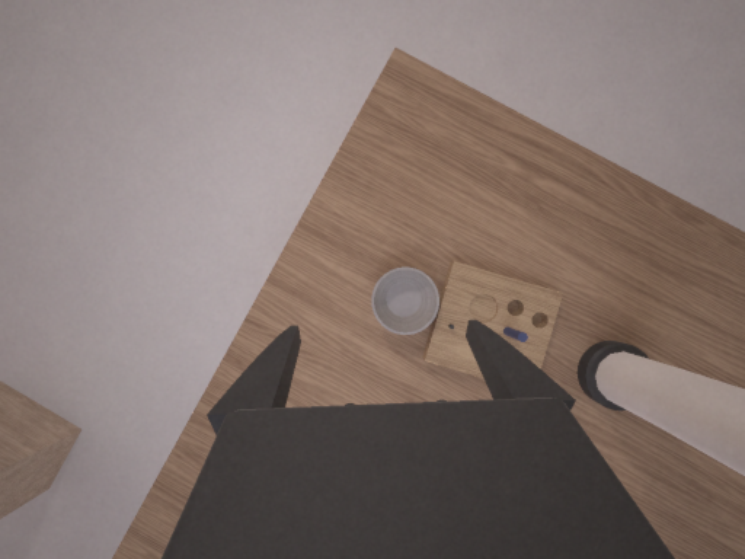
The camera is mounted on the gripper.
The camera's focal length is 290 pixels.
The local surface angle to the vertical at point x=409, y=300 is 90 deg.
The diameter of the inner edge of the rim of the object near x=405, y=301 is 0.08 m.
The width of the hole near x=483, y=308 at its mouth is 0.04 m.
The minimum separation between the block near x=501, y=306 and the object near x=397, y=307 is 0.01 m.
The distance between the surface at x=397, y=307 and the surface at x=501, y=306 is 0.14 m.
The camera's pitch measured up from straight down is 2 deg.
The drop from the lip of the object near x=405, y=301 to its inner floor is 0.03 m.
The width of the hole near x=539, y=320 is 0.02 m.
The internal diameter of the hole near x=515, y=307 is 0.02 m.
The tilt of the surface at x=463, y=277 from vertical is 90 deg.
